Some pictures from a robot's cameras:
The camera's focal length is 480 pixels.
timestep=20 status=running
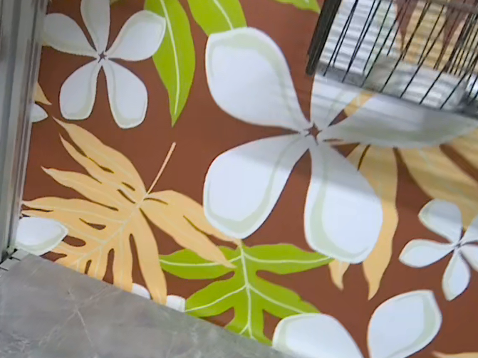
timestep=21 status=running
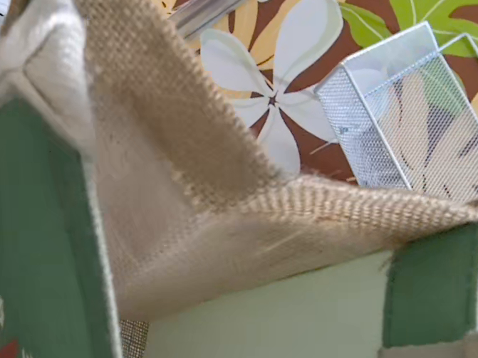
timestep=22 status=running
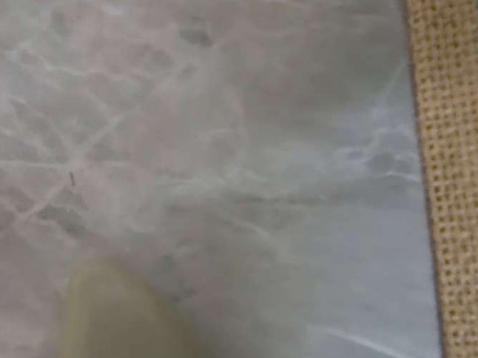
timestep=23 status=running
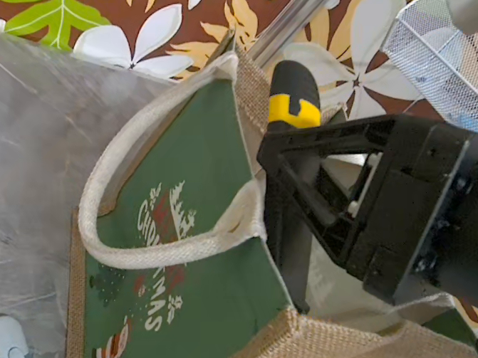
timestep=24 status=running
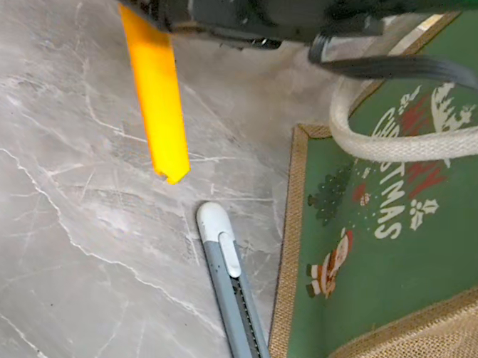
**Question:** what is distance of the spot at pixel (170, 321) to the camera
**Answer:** 13 inches

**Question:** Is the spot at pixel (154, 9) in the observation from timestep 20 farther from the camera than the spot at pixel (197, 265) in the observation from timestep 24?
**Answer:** yes

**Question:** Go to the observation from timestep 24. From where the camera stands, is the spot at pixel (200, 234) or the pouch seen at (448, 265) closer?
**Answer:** the pouch seen at (448, 265)

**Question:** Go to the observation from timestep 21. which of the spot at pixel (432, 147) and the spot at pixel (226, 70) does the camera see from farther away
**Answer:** the spot at pixel (226, 70)

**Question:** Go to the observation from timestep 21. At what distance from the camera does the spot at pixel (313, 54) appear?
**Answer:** 27 inches

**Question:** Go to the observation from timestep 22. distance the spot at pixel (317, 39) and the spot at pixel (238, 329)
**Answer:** 3 inches

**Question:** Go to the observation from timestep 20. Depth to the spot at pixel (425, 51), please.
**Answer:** 19 inches

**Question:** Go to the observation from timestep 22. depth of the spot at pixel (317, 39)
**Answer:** 5 inches

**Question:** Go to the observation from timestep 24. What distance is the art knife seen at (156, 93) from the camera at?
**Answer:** 10 inches

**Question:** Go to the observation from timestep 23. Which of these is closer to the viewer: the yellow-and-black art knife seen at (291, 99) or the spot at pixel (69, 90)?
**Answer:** the yellow-and-black art knife seen at (291, 99)

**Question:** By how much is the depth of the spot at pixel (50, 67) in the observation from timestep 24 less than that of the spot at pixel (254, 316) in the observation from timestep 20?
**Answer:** 8 inches

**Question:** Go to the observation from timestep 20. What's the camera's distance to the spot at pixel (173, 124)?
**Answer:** 21 inches

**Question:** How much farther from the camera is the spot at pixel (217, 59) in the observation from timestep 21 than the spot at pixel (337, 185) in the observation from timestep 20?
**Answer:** 8 inches

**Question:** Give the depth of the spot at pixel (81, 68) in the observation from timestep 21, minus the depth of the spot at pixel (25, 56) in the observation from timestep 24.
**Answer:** -10 inches

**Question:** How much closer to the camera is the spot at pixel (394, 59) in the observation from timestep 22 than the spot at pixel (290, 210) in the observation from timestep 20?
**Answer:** 16 inches

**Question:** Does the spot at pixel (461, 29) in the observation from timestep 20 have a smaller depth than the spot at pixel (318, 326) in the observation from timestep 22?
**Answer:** no

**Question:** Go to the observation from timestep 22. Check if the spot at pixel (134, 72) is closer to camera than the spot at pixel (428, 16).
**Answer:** yes

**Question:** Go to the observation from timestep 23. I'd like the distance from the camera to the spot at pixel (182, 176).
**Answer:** 13 inches

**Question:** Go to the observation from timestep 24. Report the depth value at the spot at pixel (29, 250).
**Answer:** 11 inches

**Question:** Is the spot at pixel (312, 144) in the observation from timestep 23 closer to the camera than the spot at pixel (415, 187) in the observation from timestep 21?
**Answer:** yes

